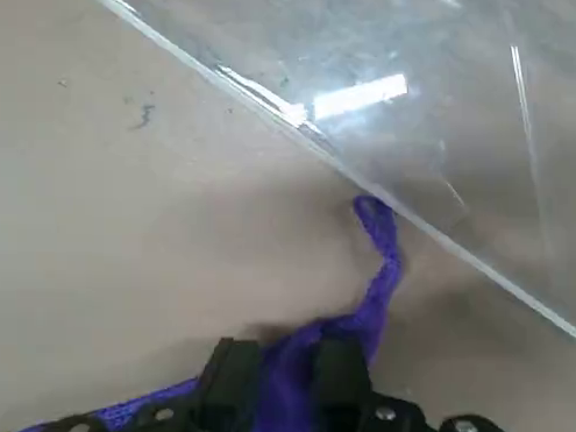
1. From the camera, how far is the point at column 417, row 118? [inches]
approx. 6.6 inches
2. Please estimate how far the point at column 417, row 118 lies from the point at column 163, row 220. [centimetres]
approx. 11.0 centimetres
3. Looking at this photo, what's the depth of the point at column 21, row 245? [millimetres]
approx. 205 millimetres
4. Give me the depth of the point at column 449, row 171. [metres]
approx. 0.167 metres
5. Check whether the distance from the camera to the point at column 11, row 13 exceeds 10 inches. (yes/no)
no
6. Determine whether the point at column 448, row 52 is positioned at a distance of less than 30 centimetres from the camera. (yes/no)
yes
